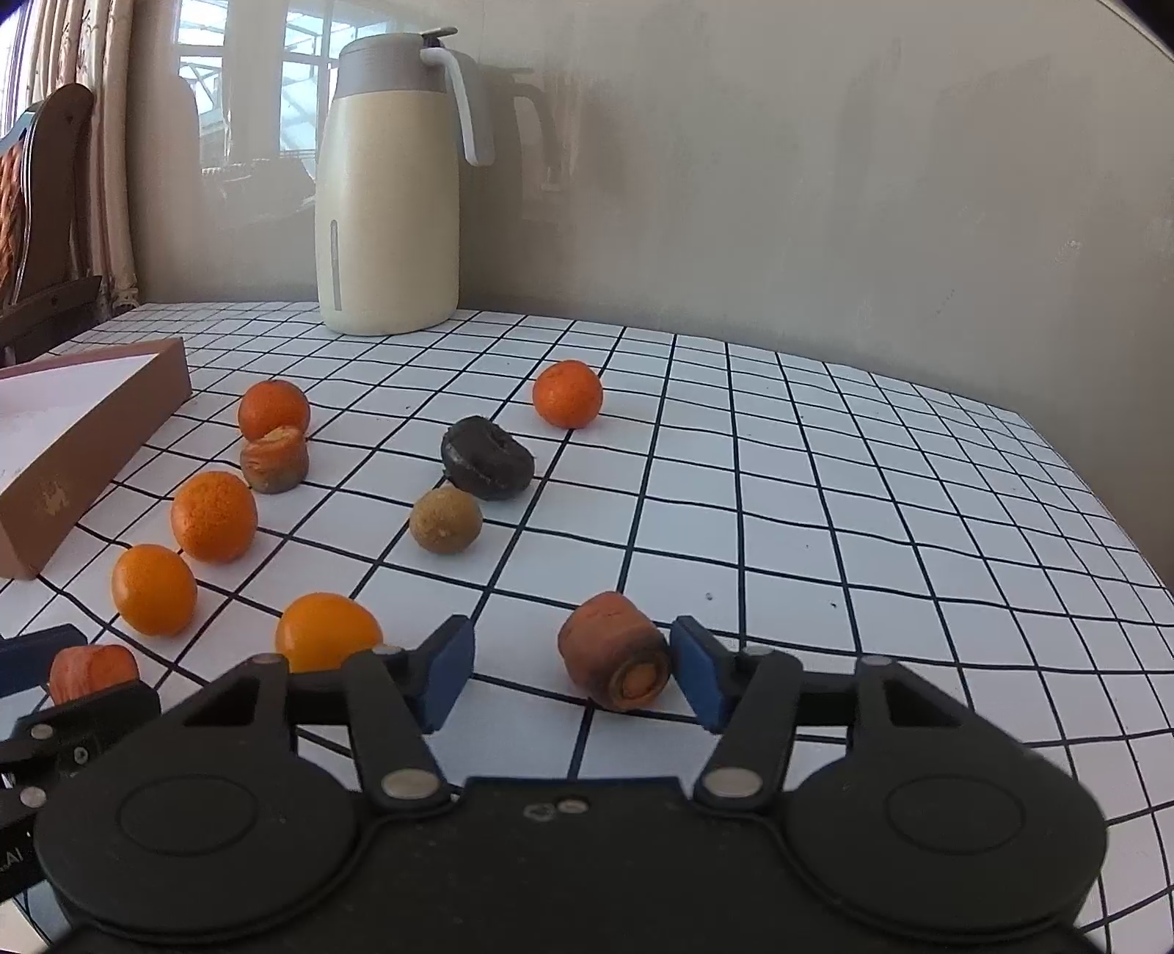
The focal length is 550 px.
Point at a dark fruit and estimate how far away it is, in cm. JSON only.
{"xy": [483, 459], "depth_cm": 23.0}
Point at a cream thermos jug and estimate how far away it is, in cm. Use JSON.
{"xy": [389, 197], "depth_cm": 37.5}
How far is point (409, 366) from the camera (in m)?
0.38
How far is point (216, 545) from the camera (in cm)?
18.4
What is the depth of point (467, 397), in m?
0.34
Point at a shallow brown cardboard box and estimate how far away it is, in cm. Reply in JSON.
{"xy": [111, 445], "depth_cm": 23.6}
